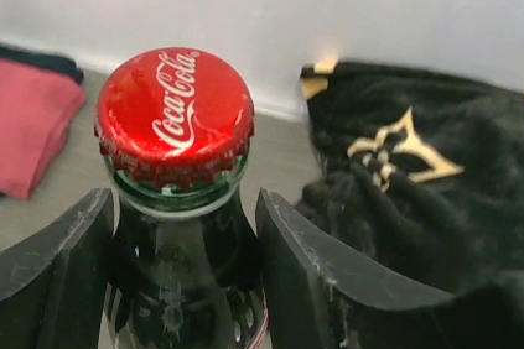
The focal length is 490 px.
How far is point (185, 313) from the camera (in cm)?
13.0
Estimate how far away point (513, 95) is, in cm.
56.1
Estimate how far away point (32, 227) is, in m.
0.586
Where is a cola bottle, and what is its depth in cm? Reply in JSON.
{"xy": [180, 274], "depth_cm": 12.5}
